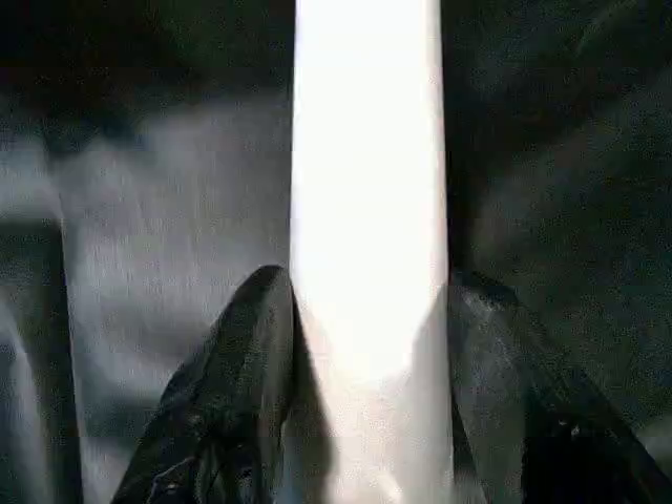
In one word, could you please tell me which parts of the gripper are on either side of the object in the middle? Fingers
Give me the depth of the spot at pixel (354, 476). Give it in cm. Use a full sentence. The estimated depth of the spot at pixel (354, 476) from the camera is 8.8 cm.
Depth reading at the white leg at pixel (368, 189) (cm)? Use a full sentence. The distance between the camera and the white leg at pixel (368, 189) comes out to 9.5 cm.
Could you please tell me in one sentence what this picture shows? A long, straight white bar stands between two dark gripper fingers, against a dark, blurry background with shiny grey areas.
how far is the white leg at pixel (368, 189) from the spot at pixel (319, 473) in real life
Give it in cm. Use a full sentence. Measured in 3D, the distance from the spot at pixel (319, 473) to the white leg at pixel (368, 189) is 6.5 cm.
